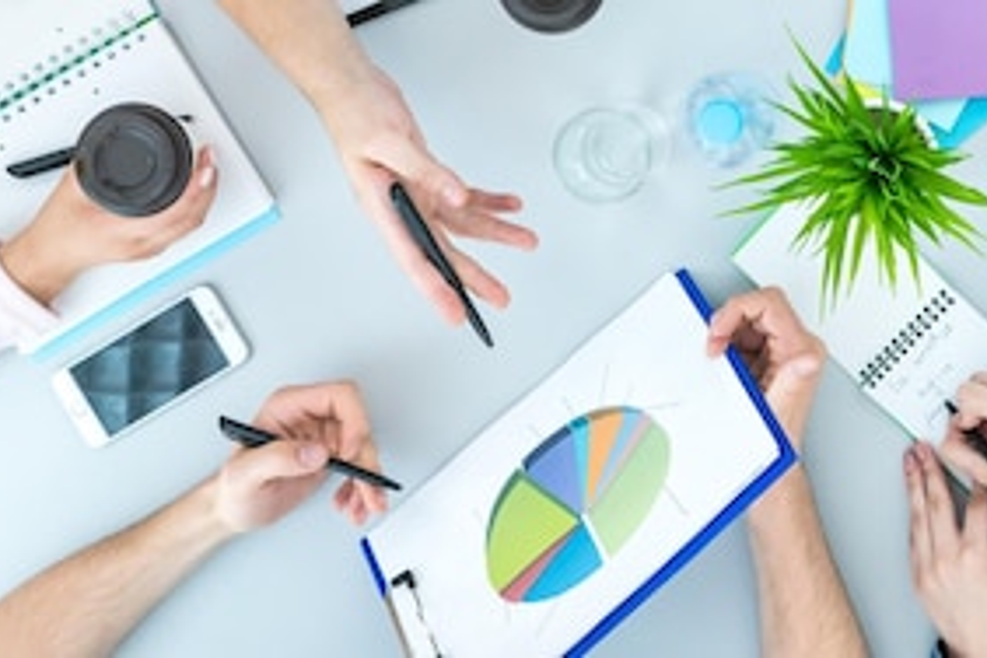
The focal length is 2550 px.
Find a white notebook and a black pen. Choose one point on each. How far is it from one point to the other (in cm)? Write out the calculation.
White notebook: pixel (894, 330), depth ≈ 188.1 cm
Black pen: pixel (264, 439), depth ≈ 182.0 cm
Gap in the image plane ≈ 45.7 cm
Depth gap = 188.1 - 182.0 = 6.1 cm
Distance = sqrt(gap in the image plane^2 + depth gap^2) = sqrt(45.7^2 + 6.1^2) = 46.1 cm
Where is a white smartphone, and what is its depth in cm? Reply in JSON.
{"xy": [148, 369], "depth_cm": 186.9}
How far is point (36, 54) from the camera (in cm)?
185.3
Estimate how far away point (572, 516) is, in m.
1.843
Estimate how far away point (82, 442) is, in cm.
187.4
